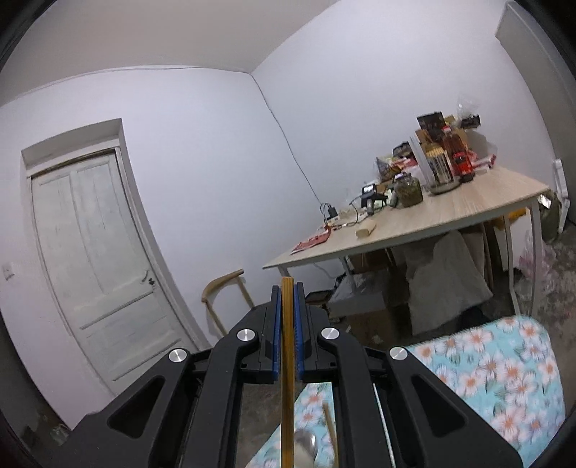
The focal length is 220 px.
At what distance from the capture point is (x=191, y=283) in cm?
129.5

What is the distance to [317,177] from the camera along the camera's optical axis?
88.60 inches

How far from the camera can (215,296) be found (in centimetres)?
137.9

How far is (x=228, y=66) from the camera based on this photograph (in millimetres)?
1978

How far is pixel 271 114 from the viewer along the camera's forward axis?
2281 millimetres

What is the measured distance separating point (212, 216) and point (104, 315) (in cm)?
106.1

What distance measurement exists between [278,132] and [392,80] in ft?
4.439

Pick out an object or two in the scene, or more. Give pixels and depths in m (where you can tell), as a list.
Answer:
- white door [89,259]
- wooden chopstick [287,359]: 0.096 m

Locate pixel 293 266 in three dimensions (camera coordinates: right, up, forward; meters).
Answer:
(0.038, -0.122, 0.967)

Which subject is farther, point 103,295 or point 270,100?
point 270,100

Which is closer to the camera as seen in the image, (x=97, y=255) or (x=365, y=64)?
(x=97, y=255)

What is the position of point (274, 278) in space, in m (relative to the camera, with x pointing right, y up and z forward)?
(-0.082, -0.317, 1.748)

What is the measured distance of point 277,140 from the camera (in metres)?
2.216

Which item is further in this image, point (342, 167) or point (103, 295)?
point (342, 167)

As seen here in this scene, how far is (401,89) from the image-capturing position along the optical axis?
4.522 ft

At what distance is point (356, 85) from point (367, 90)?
0.115 meters

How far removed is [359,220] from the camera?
3.621 ft

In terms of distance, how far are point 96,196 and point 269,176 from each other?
151.9cm
